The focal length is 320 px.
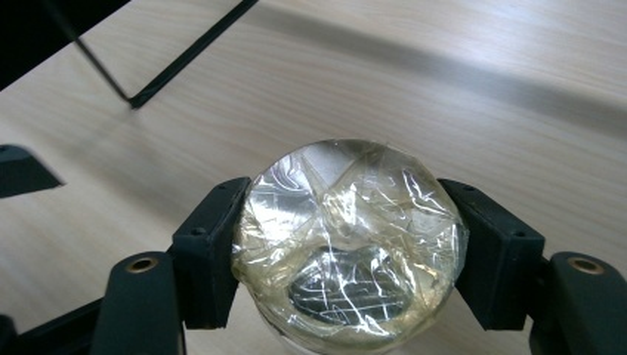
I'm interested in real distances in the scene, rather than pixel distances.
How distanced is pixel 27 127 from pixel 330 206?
0.986 ft

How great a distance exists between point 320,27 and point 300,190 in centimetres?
25.7

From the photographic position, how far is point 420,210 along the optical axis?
7.8 cm

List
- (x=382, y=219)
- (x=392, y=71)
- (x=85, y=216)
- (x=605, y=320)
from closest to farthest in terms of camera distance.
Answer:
(x=605, y=320) < (x=382, y=219) < (x=85, y=216) < (x=392, y=71)

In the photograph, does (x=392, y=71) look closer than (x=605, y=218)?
No

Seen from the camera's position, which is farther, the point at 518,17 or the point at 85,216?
the point at 518,17

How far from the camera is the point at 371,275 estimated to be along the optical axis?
70mm

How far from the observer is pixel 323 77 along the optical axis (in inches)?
10.28

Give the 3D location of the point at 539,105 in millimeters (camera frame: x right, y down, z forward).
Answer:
(163, -52, 230)

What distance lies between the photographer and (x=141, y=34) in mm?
311

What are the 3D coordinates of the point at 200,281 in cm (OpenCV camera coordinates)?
(-2.4, 2.3, 6.9)

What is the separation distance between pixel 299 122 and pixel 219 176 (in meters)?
0.07

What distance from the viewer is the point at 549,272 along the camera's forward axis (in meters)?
0.07

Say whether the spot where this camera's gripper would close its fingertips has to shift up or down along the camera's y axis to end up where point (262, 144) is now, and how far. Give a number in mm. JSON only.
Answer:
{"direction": "up", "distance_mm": 31}

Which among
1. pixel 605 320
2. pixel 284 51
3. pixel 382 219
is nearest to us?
pixel 605 320

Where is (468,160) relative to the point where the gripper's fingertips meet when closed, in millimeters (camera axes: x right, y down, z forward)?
(93, -18, 99)

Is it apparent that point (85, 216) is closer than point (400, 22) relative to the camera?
Yes

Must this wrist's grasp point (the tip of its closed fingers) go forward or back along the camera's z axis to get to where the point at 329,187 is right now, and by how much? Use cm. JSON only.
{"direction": "back", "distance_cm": 3.2}

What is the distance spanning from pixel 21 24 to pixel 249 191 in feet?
3.88

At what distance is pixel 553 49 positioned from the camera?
257 mm

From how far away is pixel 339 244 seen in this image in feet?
0.24

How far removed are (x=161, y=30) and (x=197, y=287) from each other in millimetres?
320

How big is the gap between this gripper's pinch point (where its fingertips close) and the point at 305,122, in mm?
136

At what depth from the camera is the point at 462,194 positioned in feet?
0.29

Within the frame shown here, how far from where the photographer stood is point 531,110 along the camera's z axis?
0.749 ft

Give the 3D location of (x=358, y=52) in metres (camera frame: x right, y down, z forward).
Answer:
(0.039, -0.107, 0.274)

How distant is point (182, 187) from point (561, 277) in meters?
0.21
